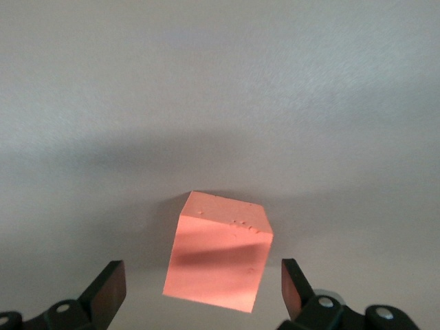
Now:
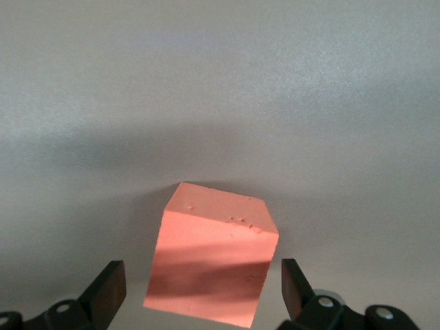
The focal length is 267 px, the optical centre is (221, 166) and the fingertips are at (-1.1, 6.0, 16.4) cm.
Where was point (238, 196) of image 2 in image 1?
[241, 203]
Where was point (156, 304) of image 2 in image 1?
[173, 292]
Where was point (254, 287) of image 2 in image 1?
[253, 278]
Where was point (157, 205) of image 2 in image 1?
[171, 211]
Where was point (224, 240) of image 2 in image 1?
[229, 239]
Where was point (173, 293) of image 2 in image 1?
[187, 283]
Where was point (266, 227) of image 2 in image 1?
[263, 228]
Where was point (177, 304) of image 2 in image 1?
[190, 292]
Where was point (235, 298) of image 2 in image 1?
[237, 287]
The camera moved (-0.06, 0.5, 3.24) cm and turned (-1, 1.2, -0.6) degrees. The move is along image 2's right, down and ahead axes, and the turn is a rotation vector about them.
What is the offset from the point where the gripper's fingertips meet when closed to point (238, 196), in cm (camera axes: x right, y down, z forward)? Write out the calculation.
In image 1: (241, 203)
Lens distortion: small
Corrected for the turn = (241, 203) rotated by (1, -1.2, 0.6) degrees = (235, 198)
Shift in x = 235 - 238 = -3 px, too small to triangulate
Estimated depth ≈ 18.7 cm
Right of the camera = (x - centre x) · depth / focal length = (238 - 221) · 18.7 / 267 = 1.2 cm
Down from the camera = (y - centre y) · depth / focal length = (196 - 166) · 18.7 / 267 = 2.1 cm
From the fingertips = (right, down, depth) - fingertips = (1.2, 2.1, 18.7) - (-1.1, 6.0, 16.4) = (2.3, -3.9, 2.3) cm
Between the fingers? no
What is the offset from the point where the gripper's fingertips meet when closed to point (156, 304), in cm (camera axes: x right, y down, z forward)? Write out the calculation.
In image 1: (173, 292)
Lens distortion: small
Corrected for the turn = (173, 292) rotated by (1, -1.2, 0.6) degrees = (166, 286)
Shift in y = 286 - 304 = -18 px
Pixels from centre = 286 - 166 = 120 px
Depth = (focal length · move down - pixels from centre · move ahead) / shift = (267 · 0.5 - 120 · 3.24) / (-18) = (133.5 - 388.8) / (-18) = -255.3 / (-18) = 14.2 cm
Right of the camera = (x - centre x) · depth / focal length = (156 - 221) · 14.2 / 267 = -3.5 cm
Down from the camera = (y - centre y) · depth / focal length = (304 - 166) · 14.2 / 267 = 7.3 cm
From the fingertips = (right, down, depth) - fingertips = (-3.5, 7.3, 14.2) - (-1.1, 6.0, 16.4) = (-2.4, 1.3, -2.2) cm
Between the fingers? maybe
